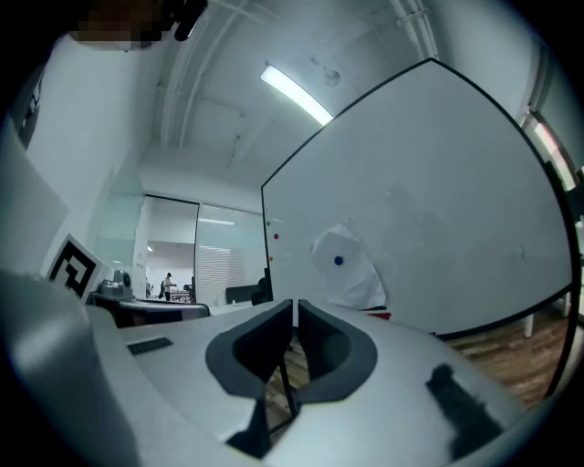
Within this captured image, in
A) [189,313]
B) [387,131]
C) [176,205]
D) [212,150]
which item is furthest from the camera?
[212,150]

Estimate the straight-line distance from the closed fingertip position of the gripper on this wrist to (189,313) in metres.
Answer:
0.116

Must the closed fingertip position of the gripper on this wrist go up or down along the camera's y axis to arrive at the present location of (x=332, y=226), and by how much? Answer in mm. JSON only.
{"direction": "up", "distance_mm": 77}

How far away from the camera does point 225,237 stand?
7.105 feet

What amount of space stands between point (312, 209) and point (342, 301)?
1.235 ft

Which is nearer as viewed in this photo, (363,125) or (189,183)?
(363,125)

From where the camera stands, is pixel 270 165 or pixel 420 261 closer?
pixel 420 261

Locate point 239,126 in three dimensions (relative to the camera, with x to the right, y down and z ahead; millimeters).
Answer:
(-1000, -1973, 2076)

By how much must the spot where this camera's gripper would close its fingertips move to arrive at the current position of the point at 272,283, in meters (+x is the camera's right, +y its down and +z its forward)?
(-0.113, 0.228, 0.636)

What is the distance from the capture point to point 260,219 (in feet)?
9.045

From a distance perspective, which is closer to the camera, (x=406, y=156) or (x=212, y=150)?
(x=406, y=156)

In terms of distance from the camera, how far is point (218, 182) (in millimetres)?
2409

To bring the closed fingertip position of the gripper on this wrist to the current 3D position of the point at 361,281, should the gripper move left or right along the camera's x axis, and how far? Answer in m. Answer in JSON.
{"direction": "right", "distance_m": 0.217}

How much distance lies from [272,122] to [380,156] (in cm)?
262.9

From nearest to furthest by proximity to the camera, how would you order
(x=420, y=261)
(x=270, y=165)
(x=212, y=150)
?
(x=420, y=261) < (x=212, y=150) < (x=270, y=165)

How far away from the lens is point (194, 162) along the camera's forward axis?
2.175 metres

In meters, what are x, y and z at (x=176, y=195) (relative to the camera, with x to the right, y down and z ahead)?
(-1.915, -0.614, 1.817)

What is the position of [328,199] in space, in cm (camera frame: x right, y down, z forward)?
(13.4, -13.3, 52.2)

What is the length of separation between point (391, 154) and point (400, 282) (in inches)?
15.16

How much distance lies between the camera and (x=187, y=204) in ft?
6.561

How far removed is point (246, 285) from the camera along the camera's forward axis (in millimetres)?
2106

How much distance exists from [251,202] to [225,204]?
573 millimetres

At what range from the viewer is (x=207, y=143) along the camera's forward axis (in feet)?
7.246

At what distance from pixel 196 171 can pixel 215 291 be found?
216.1 cm

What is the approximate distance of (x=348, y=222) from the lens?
0.450 metres

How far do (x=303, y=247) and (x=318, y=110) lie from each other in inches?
72.65

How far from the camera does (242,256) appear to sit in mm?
2243
